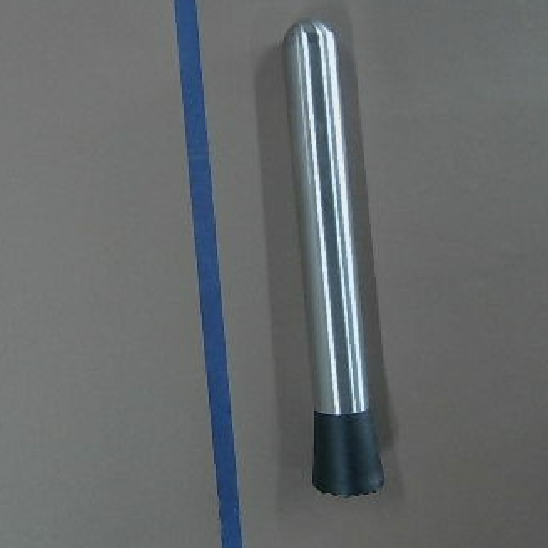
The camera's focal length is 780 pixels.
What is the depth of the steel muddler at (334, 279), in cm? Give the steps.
Physical size ≈ 20.7 cm
Opposite edges: (317, 23), (349, 494)
Apparent size = √((349 − 317)² + (494 − 23)²) = 472 px
Depth = focal length × physical size ÷ apparent size = 780 × 20.7 ÷ 472 = 34.2 cm
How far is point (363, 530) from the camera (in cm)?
36.6
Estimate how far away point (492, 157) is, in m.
0.366
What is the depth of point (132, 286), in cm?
35.1
